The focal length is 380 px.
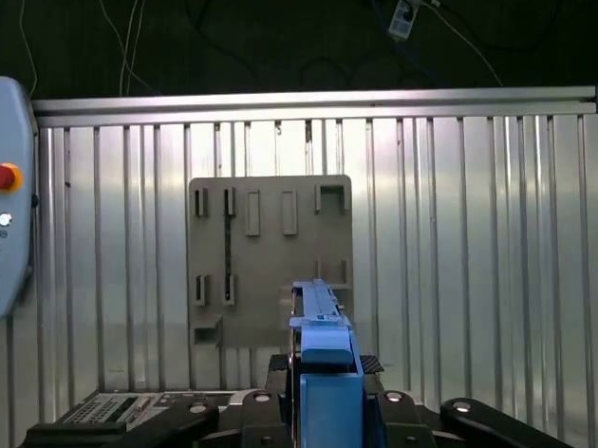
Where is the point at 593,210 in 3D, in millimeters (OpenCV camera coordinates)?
(387, -18, 490)

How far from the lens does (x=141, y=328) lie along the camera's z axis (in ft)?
1.590

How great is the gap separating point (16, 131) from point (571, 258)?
0.716m

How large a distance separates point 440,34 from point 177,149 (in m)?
1.208

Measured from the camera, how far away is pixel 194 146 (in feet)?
1.611

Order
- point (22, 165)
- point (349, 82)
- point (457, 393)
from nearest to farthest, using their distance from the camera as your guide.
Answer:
point (22, 165)
point (457, 393)
point (349, 82)

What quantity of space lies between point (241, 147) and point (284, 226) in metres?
0.119

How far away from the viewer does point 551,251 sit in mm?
489

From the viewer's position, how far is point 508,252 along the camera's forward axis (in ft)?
1.603

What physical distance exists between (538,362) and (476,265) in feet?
0.494

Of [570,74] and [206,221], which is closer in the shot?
[206,221]

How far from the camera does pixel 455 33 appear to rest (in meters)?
1.327

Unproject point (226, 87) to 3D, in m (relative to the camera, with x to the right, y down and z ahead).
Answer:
(-0.255, -0.479, 1.325)

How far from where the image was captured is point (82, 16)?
4.426ft

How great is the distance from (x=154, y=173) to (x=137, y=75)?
1.039 metres

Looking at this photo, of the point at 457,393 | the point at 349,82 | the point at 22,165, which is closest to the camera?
the point at 22,165

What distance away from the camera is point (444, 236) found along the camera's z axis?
489 millimetres

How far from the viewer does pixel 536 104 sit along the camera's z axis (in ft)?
1.619

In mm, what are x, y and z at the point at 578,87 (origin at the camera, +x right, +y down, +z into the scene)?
(368, -179, 493)

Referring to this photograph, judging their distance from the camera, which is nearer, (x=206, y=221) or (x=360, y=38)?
(x=206, y=221)

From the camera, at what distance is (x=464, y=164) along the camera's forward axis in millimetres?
493

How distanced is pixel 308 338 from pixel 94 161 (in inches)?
18.35

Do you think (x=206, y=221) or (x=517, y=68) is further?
(x=517, y=68)
